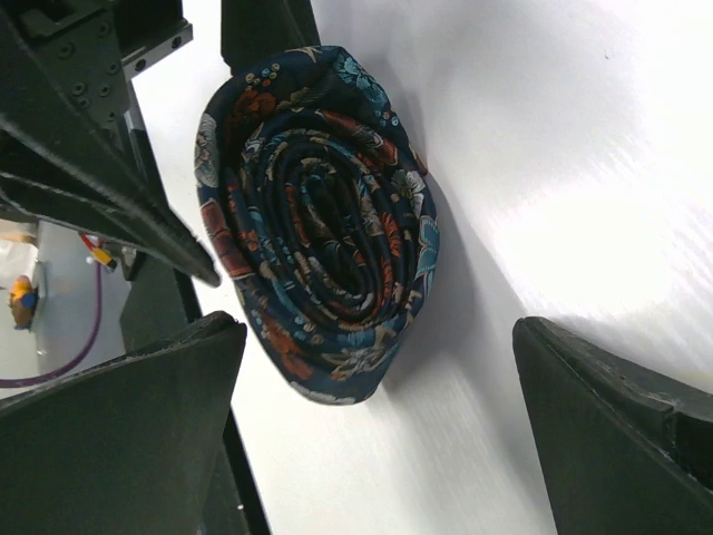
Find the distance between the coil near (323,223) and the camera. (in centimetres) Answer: approximately 18 cm
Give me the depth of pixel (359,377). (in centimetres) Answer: approximately 17 cm
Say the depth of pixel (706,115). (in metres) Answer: approximately 0.12 m
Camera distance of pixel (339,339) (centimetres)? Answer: approximately 16 cm
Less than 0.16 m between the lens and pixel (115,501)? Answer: yes
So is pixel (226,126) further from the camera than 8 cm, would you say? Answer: yes
